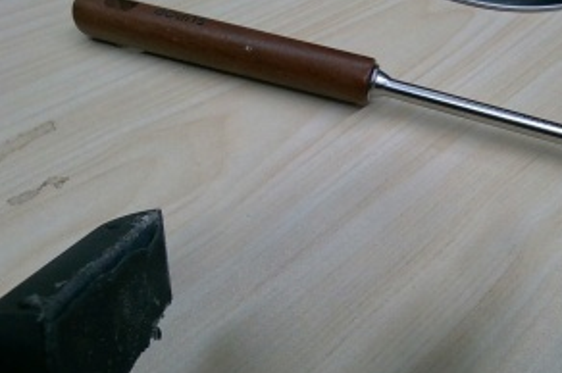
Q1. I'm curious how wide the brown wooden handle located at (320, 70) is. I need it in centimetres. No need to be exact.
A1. 2cm

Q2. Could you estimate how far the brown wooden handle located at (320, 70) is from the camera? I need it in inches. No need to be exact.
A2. 6in

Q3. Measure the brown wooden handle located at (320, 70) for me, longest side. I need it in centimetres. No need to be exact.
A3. 12cm

